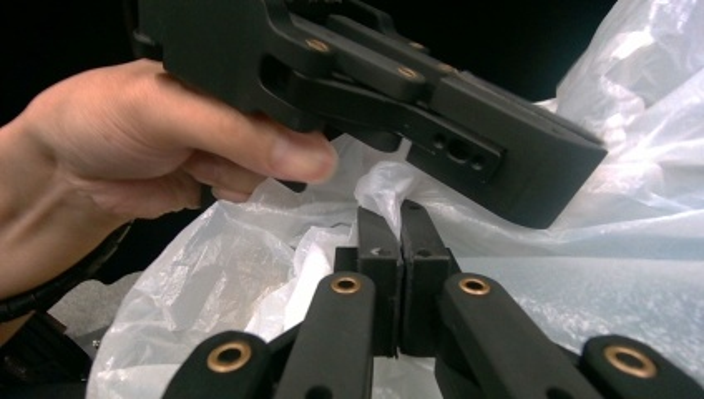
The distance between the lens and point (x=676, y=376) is 6.7 centimeters.
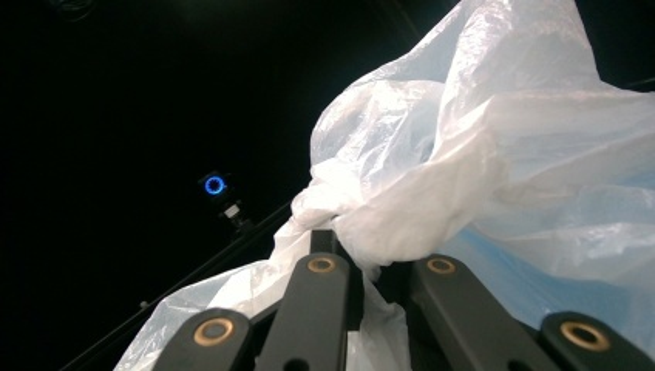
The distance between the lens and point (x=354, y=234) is 8.5 centimeters.
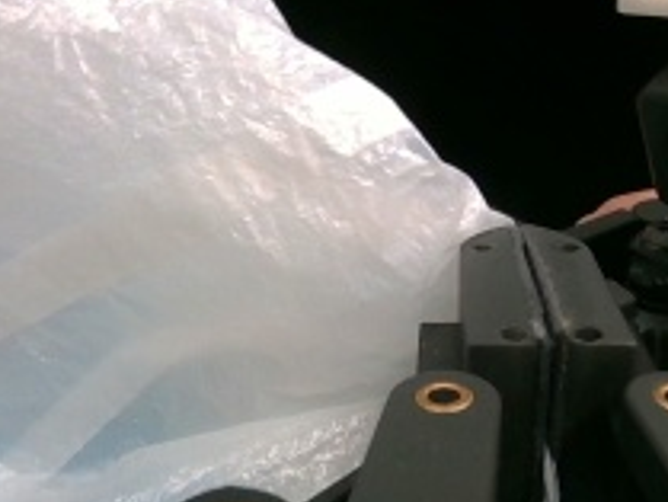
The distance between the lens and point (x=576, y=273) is 9.1 centimeters.
